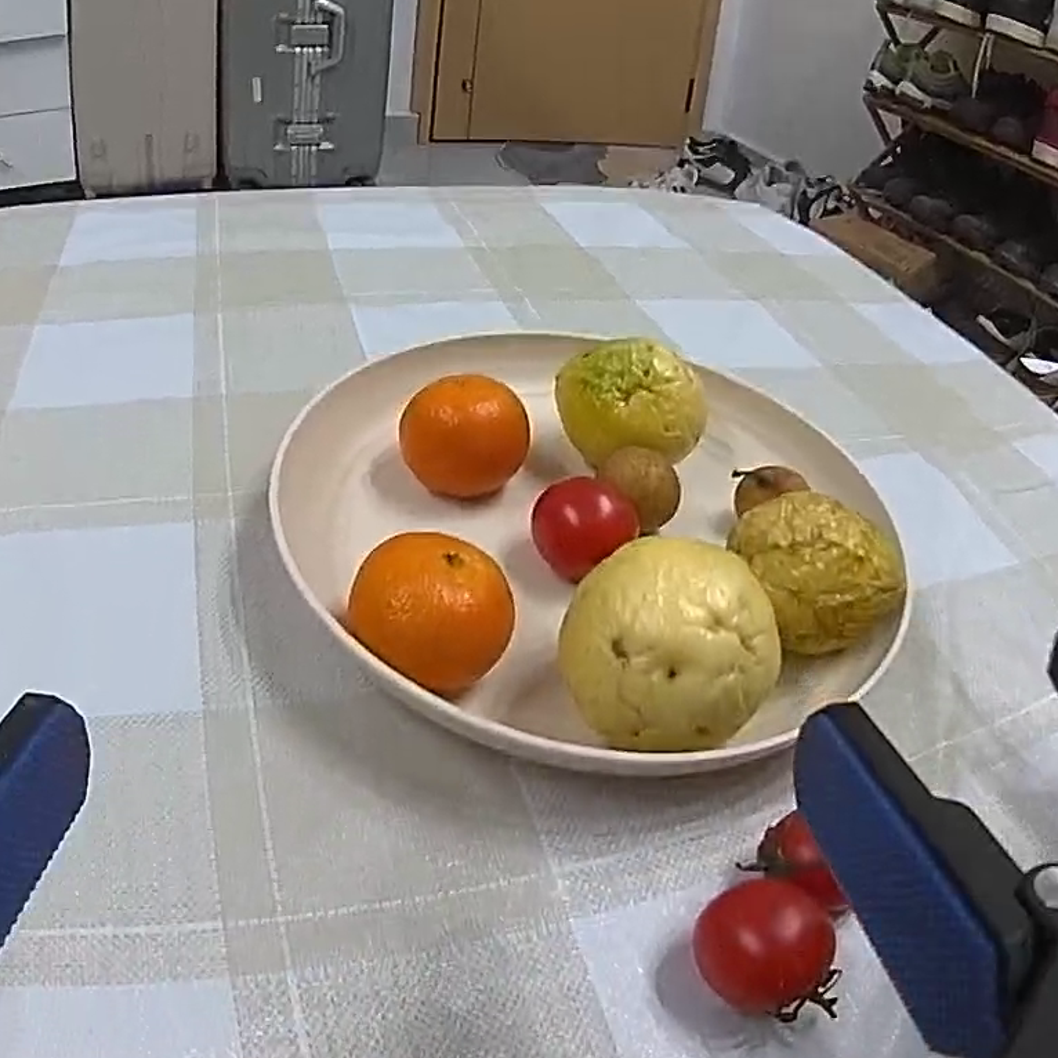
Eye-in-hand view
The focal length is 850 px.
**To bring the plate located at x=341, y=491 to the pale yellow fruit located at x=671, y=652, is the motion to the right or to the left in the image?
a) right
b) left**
a

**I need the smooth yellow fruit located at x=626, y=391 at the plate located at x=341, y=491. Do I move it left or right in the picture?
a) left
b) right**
a

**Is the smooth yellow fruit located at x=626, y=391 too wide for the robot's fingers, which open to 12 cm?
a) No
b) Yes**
a

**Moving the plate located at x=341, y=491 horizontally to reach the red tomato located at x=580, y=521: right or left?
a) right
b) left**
a

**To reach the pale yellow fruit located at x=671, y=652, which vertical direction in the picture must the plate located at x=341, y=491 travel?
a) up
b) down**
b

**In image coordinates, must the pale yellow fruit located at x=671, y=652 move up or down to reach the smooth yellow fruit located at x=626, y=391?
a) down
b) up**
b

